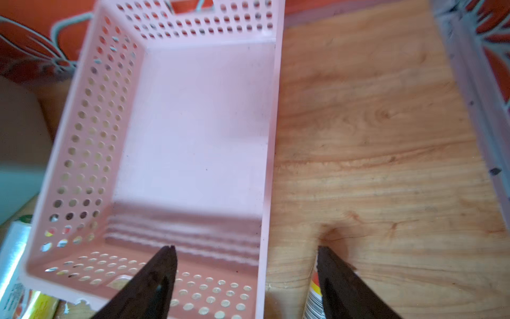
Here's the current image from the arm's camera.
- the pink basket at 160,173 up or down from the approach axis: down
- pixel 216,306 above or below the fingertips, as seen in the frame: below
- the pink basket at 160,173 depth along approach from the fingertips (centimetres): 16.6
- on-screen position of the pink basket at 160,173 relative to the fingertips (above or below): above
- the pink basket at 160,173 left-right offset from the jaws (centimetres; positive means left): +13.7
